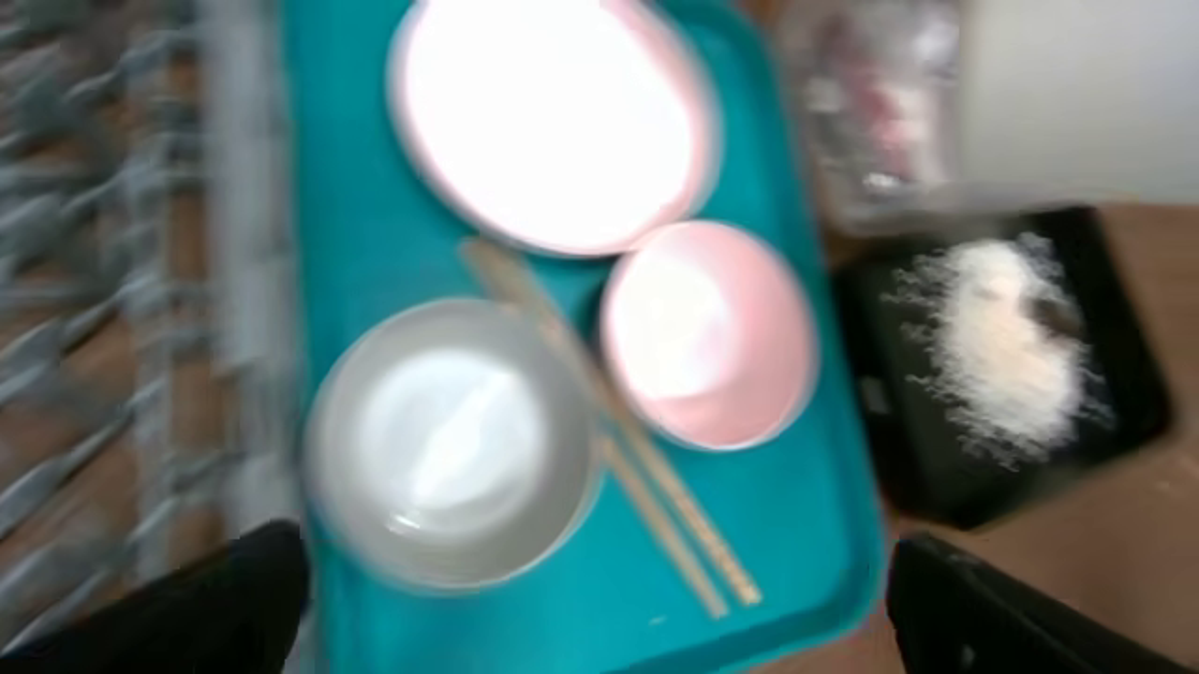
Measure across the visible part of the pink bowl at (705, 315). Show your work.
Physical size ≈ 12.1 cm
Edges: (629, 255), (793, 419)
Size in pixels = √((793 − 629)² + (419 − 255)²) = 232 px
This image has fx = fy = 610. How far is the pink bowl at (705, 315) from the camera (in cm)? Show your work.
Depth = focal length × physical size ÷ size in pixels = 610 × 12.1 ÷ 232 = 31.8 cm
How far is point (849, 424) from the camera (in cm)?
37.3
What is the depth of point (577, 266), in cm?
34.4
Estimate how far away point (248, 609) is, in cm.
7.9
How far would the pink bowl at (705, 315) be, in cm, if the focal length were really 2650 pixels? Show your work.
Depth = focal length × physical size ÷ size in pixels = 2650 × 12.1 ÷ 232 = 138.2 cm
